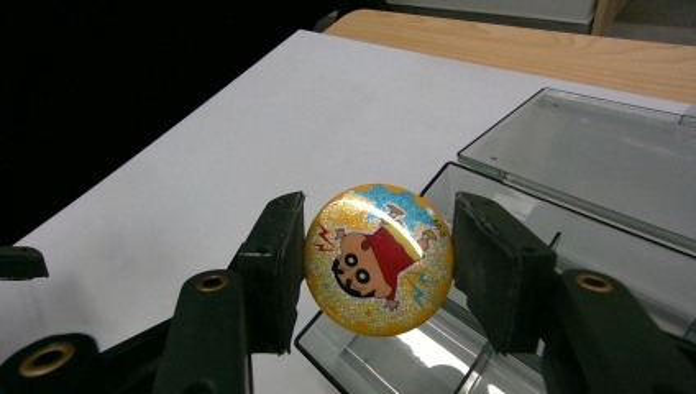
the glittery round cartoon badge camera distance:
89 millimeters
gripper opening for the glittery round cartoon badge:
38 millimeters
